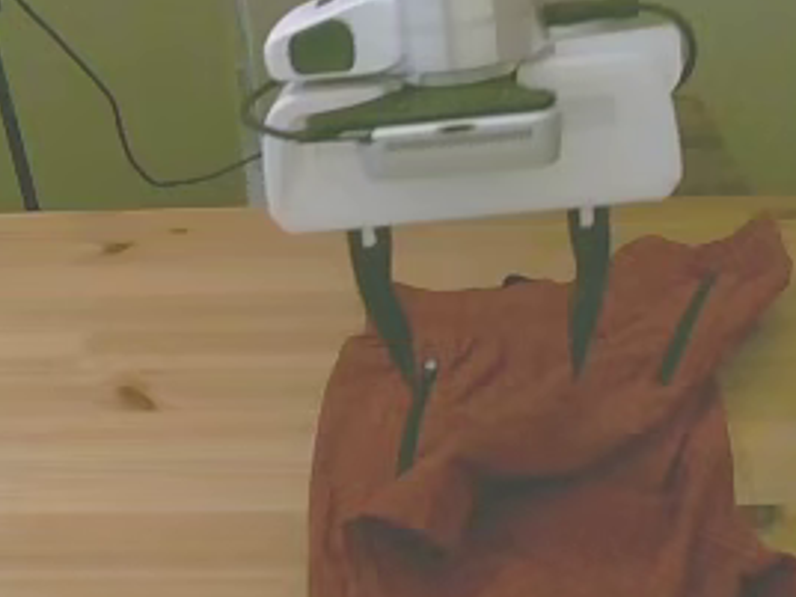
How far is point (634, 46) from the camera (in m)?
0.531
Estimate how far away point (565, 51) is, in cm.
53.5
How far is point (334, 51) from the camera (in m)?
0.528
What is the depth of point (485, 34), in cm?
51.0
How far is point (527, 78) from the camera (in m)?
0.540
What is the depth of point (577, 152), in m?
0.553
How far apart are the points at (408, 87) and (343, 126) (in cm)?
3.8
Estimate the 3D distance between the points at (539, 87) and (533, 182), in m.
0.046
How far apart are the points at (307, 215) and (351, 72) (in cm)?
8.2
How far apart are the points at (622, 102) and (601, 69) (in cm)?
1.9
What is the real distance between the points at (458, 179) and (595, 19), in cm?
9.7
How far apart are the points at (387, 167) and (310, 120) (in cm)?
4.3
